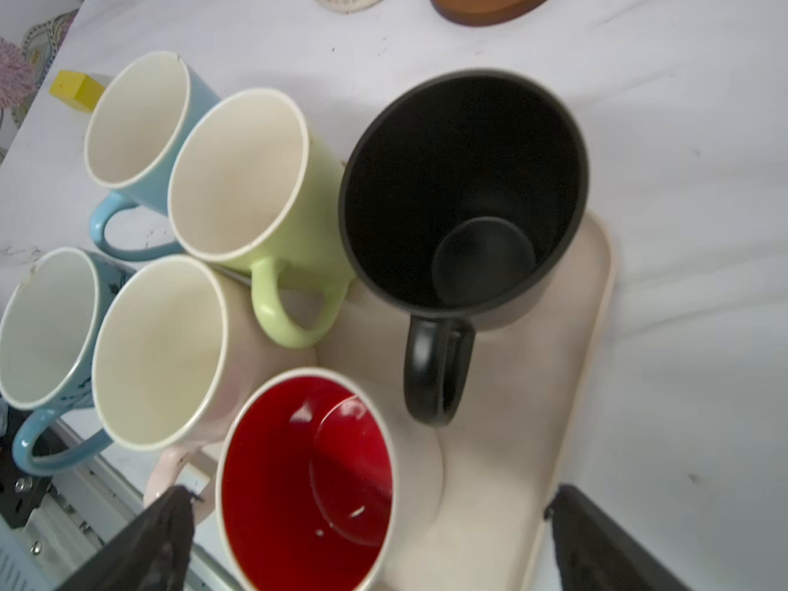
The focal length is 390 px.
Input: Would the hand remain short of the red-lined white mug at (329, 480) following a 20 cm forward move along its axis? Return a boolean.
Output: false
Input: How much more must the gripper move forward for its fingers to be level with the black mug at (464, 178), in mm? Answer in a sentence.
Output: For the fingertips to be even with the black mug at (464, 178), the arm must advance 145 mm.
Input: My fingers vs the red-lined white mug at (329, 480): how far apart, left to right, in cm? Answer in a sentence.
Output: With respect to the gripper tips, the lateral displacement of the red-lined white mug at (329, 480) is 2.5 cm left.
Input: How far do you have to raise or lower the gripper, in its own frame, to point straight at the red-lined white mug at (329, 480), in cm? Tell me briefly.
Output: You'd move 10.7 cm down.
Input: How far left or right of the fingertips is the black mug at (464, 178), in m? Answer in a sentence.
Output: Lining my fingers up with the black mug at (464, 178) takes a sideways move of 0.048 m right.
